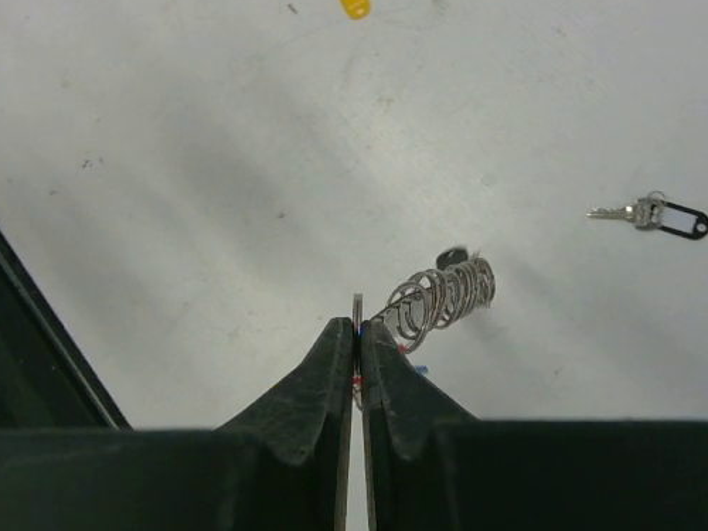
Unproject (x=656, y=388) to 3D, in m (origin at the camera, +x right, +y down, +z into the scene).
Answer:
(0.225, 0.092, 0.408)

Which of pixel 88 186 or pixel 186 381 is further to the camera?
pixel 88 186

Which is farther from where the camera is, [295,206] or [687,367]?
[295,206]

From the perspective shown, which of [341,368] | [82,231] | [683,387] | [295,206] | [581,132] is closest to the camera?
[341,368]

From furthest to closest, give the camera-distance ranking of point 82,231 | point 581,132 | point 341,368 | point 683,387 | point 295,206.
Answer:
1. point 82,231
2. point 295,206
3. point 581,132
4. point 683,387
5. point 341,368

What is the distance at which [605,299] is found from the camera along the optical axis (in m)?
0.420

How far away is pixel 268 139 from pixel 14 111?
26.5 cm

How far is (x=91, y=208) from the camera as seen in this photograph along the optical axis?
1.700 feet

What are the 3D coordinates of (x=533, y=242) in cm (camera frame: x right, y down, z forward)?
(14.1, -1.8, 43.5)

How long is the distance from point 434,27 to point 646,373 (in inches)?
12.74

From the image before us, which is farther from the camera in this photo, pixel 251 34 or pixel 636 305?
pixel 251 34

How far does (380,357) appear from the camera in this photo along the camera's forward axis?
11.2 cm

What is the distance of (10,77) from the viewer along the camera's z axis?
0.549 metres

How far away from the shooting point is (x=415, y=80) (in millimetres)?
464

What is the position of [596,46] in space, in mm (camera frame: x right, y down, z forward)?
(194, -175, 436)

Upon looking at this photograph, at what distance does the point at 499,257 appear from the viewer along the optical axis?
1.440 feet

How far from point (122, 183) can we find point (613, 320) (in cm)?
43.6

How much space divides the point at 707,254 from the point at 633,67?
0.510 ft

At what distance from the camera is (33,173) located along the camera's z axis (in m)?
0.534

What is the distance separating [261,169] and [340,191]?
0.244 ft

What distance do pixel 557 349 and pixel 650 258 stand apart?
9.8cm

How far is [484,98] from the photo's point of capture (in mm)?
451

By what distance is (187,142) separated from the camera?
0.503m
